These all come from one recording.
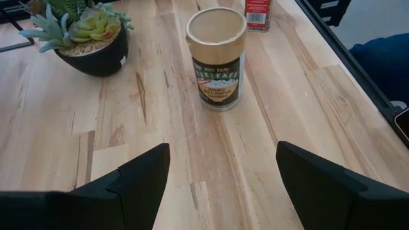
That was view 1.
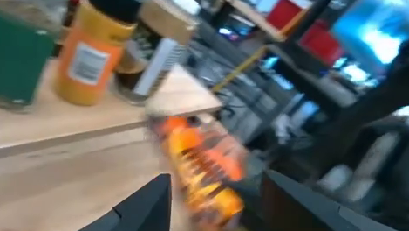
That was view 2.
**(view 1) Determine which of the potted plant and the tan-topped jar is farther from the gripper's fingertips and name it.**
potted plant

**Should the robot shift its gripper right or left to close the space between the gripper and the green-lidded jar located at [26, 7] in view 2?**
left

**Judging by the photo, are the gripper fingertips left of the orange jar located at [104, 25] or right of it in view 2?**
right

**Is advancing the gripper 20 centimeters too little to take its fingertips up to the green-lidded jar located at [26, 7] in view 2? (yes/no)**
No.

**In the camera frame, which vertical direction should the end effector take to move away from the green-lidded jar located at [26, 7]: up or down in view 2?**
down

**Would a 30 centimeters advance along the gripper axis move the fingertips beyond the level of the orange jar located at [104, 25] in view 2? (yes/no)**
Yes.

